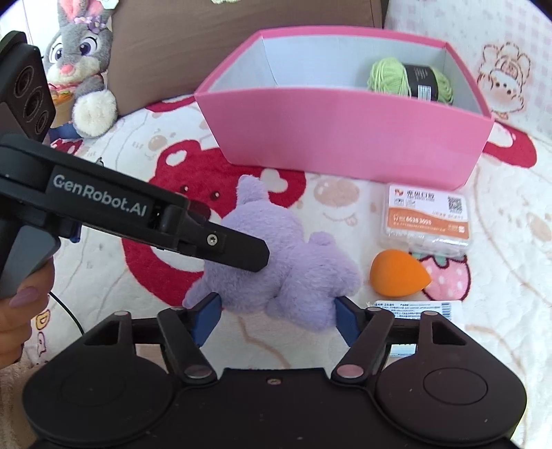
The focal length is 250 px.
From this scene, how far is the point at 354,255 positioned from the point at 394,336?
14.8 cm

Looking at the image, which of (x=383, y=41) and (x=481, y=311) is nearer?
(x=481, y=311)

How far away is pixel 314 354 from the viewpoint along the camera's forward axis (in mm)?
188

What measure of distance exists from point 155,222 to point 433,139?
0.218 metres

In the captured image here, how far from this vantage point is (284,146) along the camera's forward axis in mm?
253

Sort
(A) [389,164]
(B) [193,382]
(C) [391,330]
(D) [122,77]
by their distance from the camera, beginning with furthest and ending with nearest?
1. (D) [122,77]
2. (A) [389,164]
3. (C) [391,330]
4. (B) [193,382]

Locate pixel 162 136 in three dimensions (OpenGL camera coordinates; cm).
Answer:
(-19.3, 17.9, -39.4)

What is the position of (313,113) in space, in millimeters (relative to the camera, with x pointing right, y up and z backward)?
(35, 110, -204)

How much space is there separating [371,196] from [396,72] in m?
0.170

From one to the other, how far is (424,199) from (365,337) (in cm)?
18.3

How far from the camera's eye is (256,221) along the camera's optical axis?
15.7cm

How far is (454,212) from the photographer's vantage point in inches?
7.41

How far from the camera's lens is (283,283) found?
0.145m

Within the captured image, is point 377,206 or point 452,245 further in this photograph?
point 377,206

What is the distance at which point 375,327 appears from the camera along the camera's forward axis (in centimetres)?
7.8

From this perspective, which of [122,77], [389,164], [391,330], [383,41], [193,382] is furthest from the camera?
[122,77]

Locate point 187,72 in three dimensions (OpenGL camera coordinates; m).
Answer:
(-0.164, 0.318, -0.396)

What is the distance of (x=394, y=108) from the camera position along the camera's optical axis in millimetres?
169

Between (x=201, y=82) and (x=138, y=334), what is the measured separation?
1.577ft

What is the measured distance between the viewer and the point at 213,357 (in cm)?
20.0

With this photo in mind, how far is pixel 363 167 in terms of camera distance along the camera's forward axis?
0.800ft

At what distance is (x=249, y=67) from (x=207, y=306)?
329 mm

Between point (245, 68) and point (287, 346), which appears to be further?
point (245, 68)
